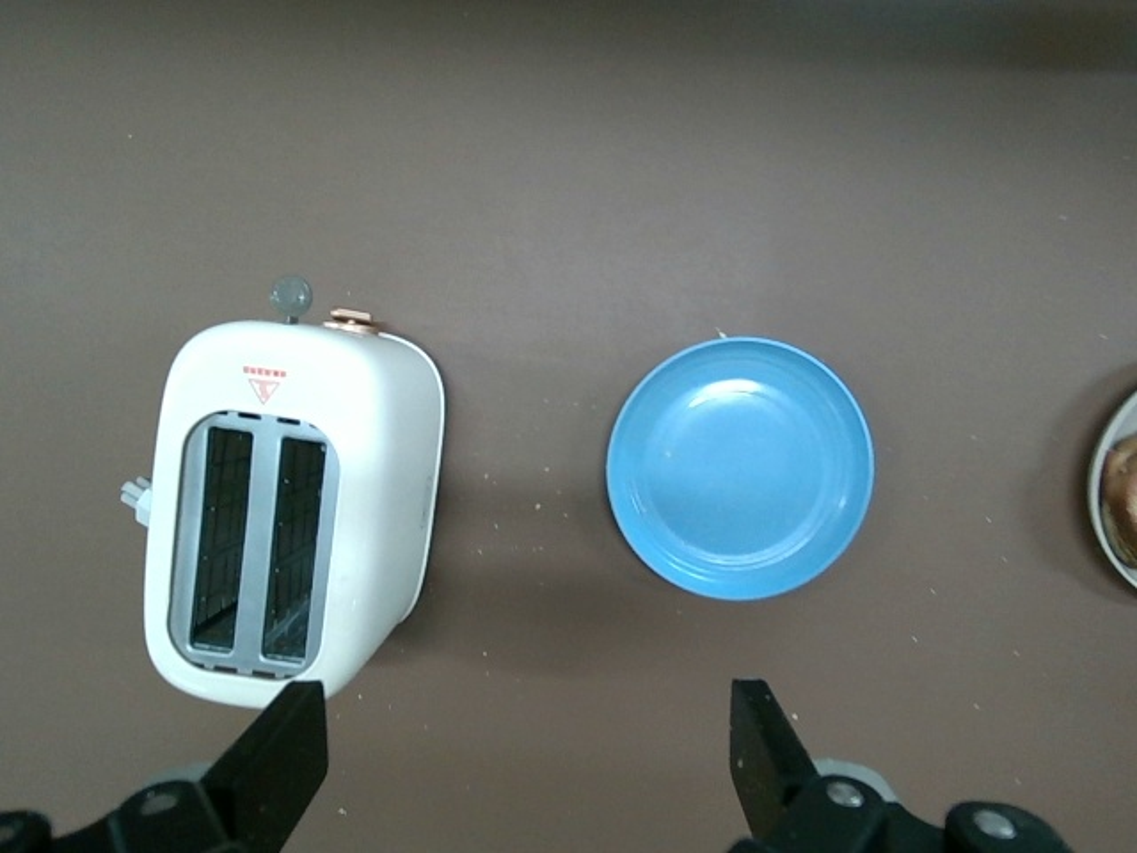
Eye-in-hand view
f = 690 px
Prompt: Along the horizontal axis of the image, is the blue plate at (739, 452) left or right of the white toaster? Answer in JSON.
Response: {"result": "right"}

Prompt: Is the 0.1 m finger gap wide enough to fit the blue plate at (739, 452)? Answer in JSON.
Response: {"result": false}

